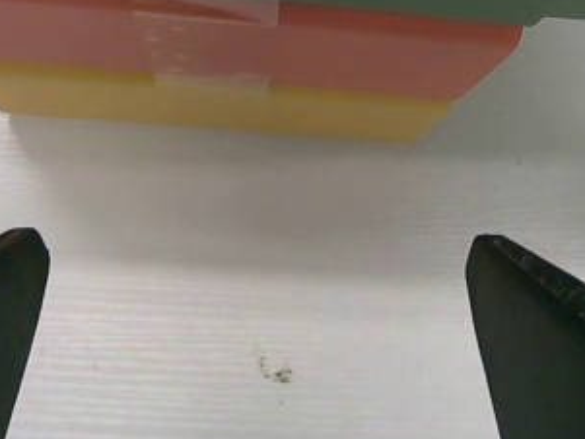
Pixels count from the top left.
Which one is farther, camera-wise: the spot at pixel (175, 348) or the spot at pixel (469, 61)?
The spot at pixel (175, 348)

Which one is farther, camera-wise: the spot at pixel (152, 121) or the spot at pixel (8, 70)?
The spot at pixel (152, 121)

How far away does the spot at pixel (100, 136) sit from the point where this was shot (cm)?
35.8 centimeters

